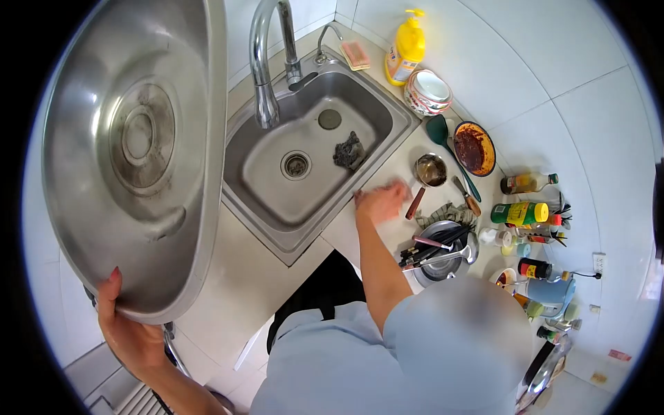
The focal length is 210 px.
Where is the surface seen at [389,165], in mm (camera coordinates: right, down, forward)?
(117, -130, 583)

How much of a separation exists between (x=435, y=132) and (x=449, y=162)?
0.11 meters

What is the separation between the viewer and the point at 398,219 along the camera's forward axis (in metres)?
0.56

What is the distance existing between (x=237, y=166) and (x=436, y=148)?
2.252 feet

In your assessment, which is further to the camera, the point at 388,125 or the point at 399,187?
the point at 388,125

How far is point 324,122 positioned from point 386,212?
16.77 inches

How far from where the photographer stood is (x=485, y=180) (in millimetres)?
627

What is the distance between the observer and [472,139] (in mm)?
599

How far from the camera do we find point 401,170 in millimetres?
584

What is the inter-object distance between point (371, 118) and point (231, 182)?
527 mm

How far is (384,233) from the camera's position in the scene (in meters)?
0.56

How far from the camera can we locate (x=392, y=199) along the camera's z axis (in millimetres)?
547

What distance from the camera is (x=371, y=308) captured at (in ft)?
1.05

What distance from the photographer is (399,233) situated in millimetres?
572

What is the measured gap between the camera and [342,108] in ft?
2.43

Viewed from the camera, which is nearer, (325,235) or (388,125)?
(325,235)

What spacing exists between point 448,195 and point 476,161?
0.16 metres

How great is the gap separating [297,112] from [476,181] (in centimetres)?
68.6

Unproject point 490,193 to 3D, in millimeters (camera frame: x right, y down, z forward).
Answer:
(508, -66, 632)

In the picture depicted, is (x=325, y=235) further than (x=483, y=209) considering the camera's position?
No

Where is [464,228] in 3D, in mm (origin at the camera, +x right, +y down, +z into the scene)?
(344, 51, 559)
